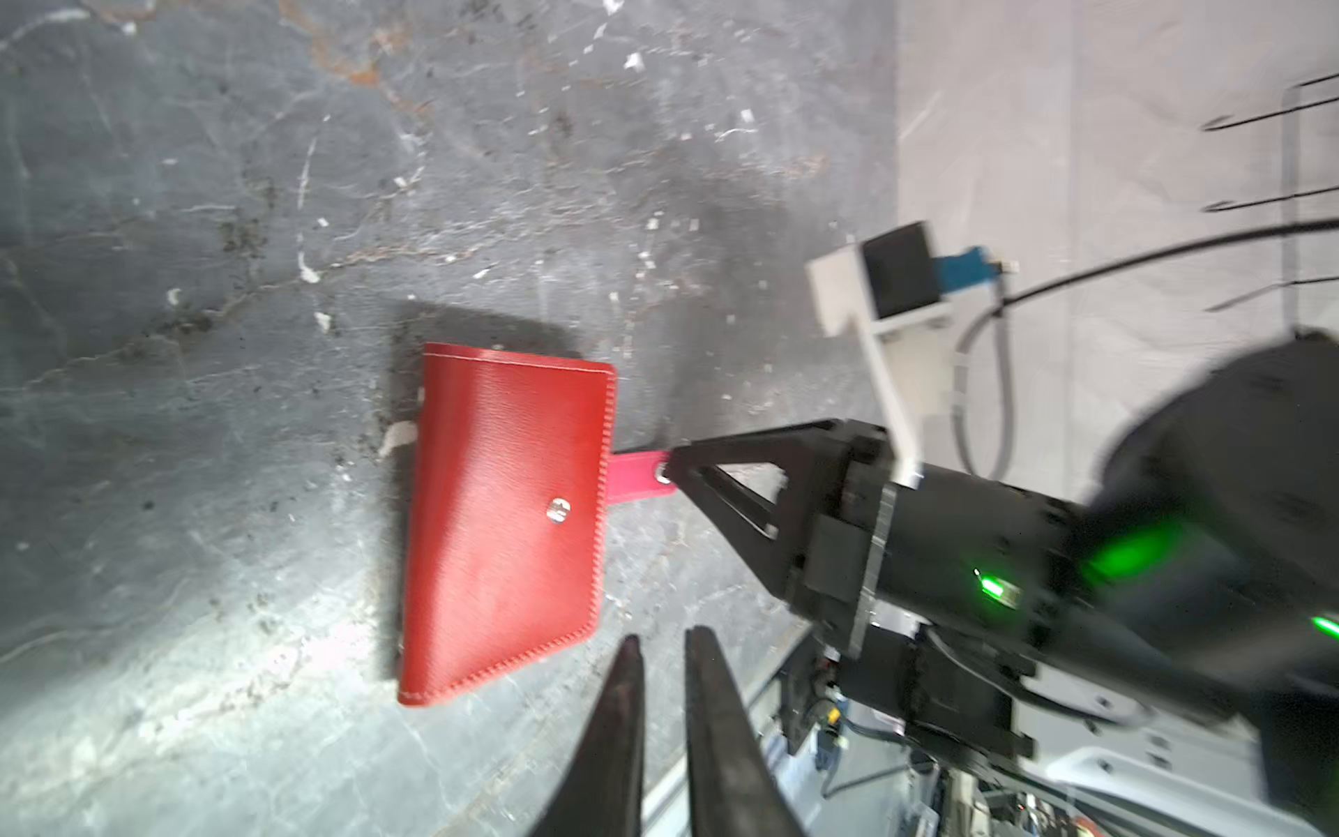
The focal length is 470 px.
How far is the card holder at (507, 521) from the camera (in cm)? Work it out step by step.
Physical size ≈ 10.6 cm
Edges: (526, 665), (554, 358)
Size in the image = sqrt((554 - 526)^2 + (665 - 358)^2) = 308 px
Distance from the camera = focal length * physical size / size in the image = 470 * 10.6 / 308 = 16.2 cm
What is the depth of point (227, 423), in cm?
12.1
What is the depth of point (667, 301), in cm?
25.6
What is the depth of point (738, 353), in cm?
31.4
